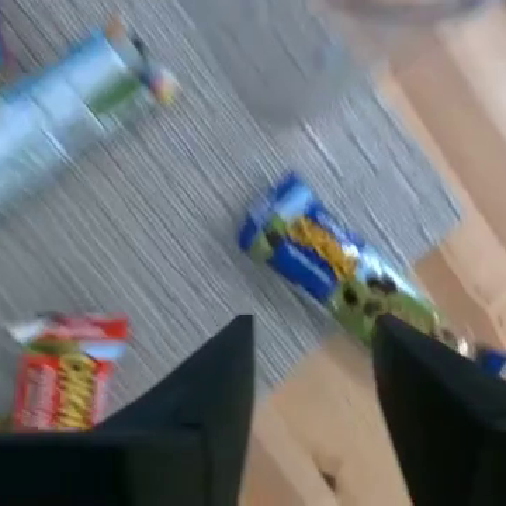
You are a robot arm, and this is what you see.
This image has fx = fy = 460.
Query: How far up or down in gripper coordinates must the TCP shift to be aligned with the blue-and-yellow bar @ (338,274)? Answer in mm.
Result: down by 21 millimeters
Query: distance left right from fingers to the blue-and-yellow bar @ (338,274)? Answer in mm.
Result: right by 19 millimeters
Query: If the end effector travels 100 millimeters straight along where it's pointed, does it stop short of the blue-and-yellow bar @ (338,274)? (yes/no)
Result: no
